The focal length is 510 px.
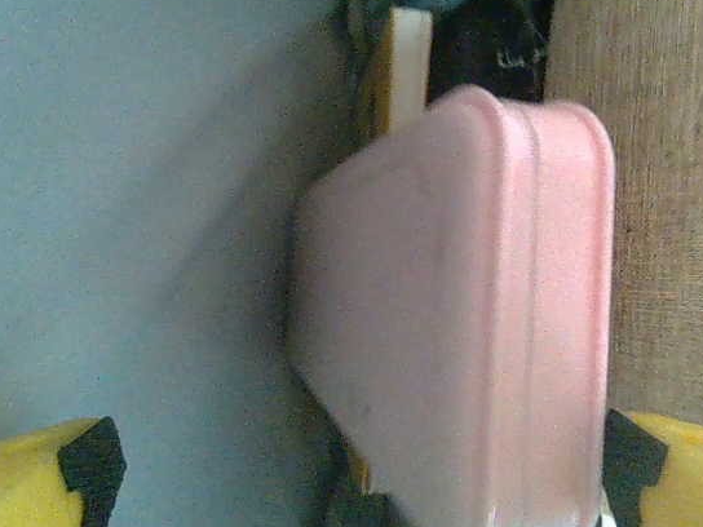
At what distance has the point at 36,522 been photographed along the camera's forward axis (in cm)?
7.1

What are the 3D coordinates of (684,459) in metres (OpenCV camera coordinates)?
(0.046, 0.027, 0.071)

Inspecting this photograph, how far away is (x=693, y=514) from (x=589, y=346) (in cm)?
2.7

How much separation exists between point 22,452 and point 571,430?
0.087m

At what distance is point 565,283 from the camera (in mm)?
87

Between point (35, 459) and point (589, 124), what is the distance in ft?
0.340

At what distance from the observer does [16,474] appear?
69 millimetres

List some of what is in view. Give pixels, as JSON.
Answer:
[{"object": "pink box", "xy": [464, 314]}]

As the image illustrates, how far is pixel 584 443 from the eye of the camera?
0.087 m

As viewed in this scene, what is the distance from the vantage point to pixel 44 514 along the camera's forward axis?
72 millimetres

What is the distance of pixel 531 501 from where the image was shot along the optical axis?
3.35 inches

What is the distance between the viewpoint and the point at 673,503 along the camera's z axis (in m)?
0.073

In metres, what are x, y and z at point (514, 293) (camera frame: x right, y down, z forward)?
(0.027, 0.005, 0.086)

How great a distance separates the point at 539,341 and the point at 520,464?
21 mm

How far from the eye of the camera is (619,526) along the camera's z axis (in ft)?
0.289
